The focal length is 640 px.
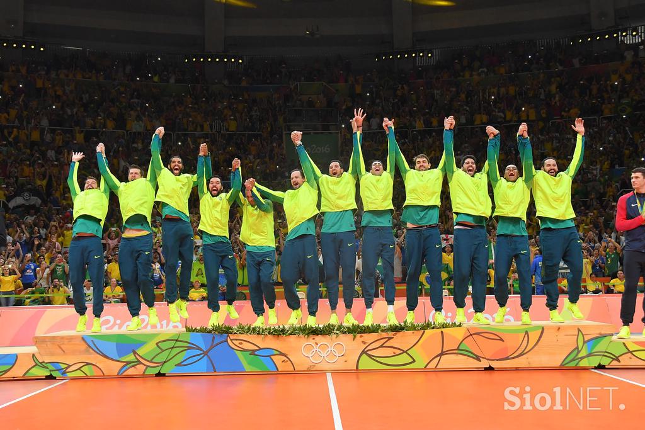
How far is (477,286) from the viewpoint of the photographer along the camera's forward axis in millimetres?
9250

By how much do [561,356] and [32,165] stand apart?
18.4 m

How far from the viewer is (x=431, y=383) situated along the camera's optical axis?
7875 mm

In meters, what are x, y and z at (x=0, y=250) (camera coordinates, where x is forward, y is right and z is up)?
(14.68, -7.35, -0.82)

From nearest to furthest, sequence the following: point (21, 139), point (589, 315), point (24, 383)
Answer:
point (24, 383)
point (589, 315)
point (21, 139)

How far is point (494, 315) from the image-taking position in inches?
434

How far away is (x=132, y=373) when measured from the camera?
8836mm

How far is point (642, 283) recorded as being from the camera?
530 inches

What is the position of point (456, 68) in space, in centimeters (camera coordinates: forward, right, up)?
(2620, 546, 596)

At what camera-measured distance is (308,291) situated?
954 cm

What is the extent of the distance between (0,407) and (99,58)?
21.4 m

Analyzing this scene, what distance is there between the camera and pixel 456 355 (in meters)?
8.78

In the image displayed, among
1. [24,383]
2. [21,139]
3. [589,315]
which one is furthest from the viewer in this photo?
[21,139]

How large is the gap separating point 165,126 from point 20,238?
8.70 meters

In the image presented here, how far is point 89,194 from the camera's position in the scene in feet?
30.8

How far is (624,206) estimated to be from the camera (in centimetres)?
891

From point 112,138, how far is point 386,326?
17457 millimetres

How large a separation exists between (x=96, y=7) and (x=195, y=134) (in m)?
6.94

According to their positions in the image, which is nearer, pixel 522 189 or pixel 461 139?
pixel 522 189

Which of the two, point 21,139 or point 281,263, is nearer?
point 281,263

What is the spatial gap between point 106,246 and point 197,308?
20.1ft

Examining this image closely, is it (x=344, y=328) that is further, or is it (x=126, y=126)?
(x=126, y=126)

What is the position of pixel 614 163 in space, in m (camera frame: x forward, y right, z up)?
(21.52, 9.78, 1.73)
